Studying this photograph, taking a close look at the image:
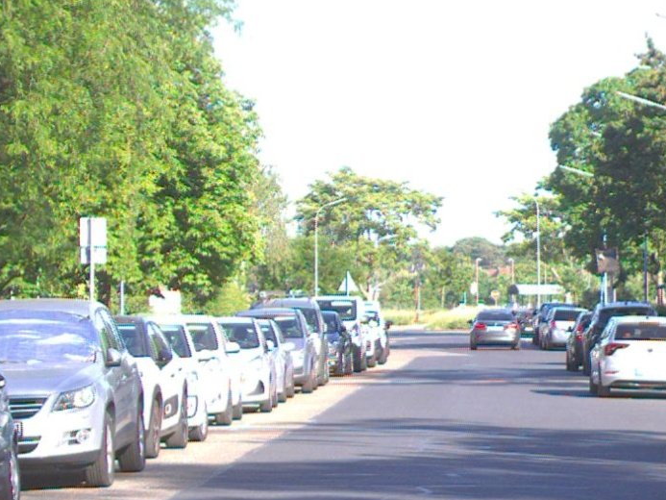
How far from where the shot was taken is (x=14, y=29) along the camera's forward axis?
5571 centimetres

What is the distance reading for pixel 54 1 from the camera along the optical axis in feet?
177

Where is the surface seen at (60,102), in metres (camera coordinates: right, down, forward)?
(-4.49, -2.41, 54.43)

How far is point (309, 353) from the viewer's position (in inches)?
2208

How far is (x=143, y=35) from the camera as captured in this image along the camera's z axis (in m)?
55.4

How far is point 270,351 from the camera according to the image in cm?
4737

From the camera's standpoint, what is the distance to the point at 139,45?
56926mm

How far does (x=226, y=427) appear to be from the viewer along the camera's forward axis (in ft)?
126

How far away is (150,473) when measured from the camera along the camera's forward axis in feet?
96.4

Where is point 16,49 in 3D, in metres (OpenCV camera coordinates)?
(-5.09, -3.20, 53.25)

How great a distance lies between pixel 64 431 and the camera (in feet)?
91.0
